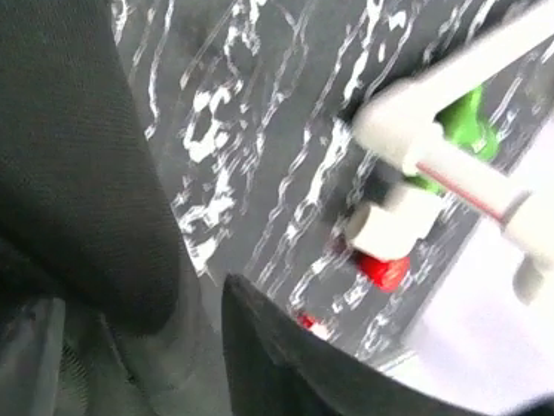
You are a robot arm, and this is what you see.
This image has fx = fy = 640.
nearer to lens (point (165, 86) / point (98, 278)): point (98, 278)
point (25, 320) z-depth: 0.108 meters
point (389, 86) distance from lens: 0.434 meters
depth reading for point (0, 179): 0.115 meters
